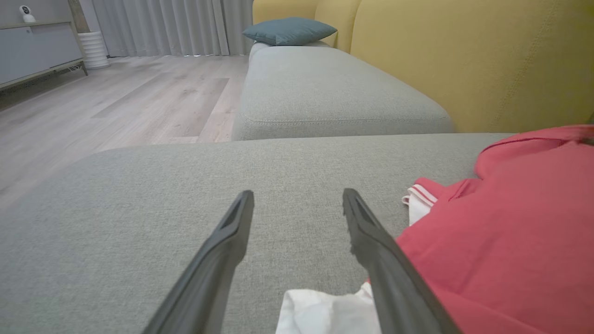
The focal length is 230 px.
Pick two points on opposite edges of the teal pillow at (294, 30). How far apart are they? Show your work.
Actual size ≈ 64.7 cm
Endpoints: (242, 32), (336, 30)
Size in the image = √((336 - 242)² + (32 - 30)²) = 94 px
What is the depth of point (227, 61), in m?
2.763
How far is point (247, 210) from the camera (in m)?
0.089
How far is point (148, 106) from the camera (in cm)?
148.1
